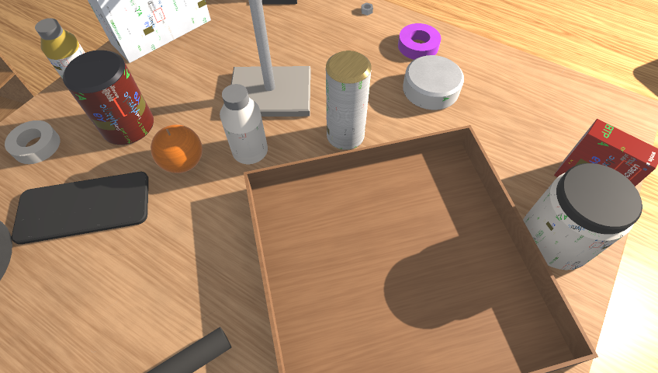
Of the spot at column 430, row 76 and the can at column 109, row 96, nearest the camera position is the can at column 109, row 96.
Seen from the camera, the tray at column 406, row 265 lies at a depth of 50.0 cm.
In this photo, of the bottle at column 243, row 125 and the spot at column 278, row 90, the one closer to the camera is the bottle at column 243, row 125.
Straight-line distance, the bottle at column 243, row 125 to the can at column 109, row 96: 17.0 cm.
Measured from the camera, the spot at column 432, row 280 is 49.0 cm away.
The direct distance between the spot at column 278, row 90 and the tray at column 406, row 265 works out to 31.6 cm.
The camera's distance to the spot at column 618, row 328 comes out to 126.9 cm.
